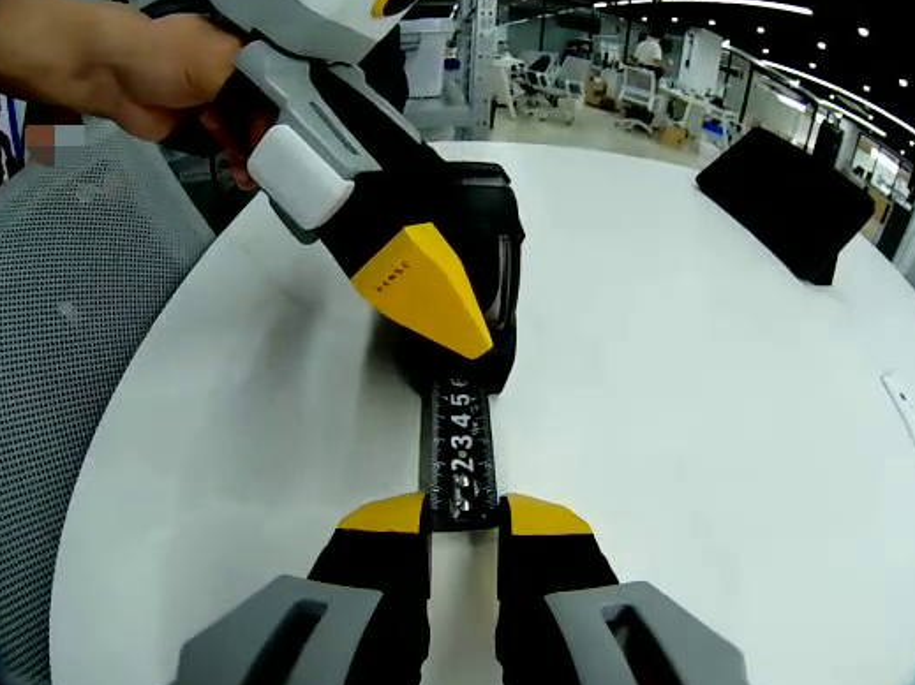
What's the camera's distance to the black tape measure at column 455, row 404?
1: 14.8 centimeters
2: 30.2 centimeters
1
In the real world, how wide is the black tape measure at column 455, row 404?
2.3 centimeters
